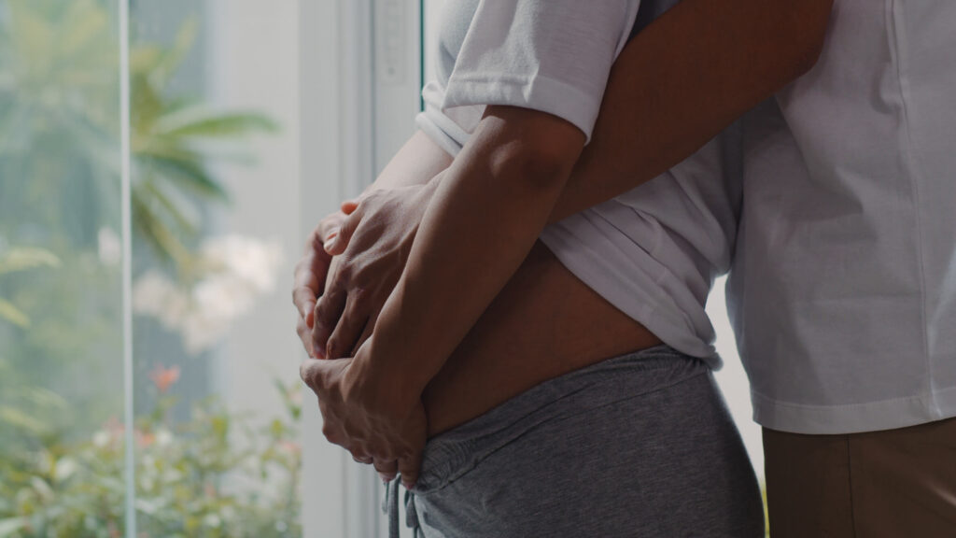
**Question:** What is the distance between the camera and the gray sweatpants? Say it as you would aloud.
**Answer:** thirty-six inches

